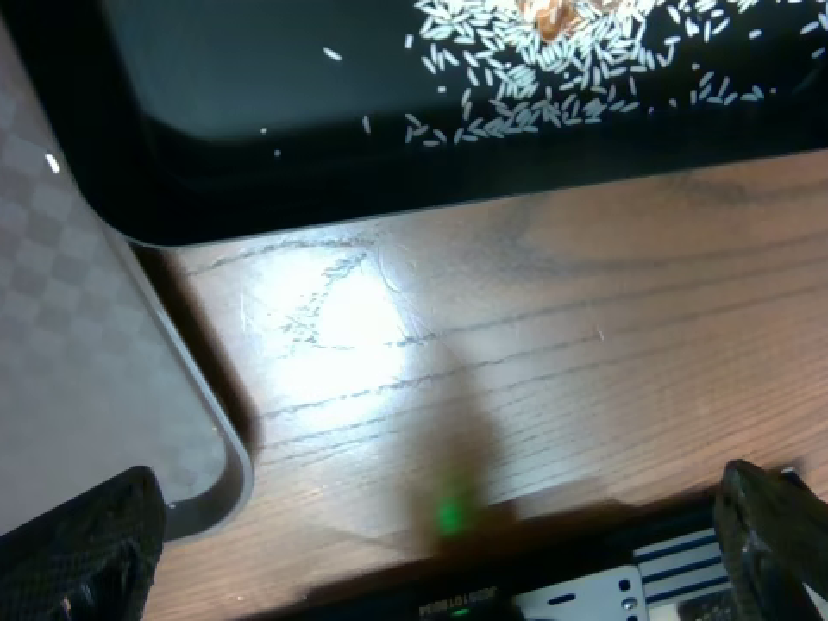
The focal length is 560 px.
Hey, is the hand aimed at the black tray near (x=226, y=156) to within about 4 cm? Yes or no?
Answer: No.
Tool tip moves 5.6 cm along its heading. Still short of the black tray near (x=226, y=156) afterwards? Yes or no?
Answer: Yes.
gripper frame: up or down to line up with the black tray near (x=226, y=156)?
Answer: Up.
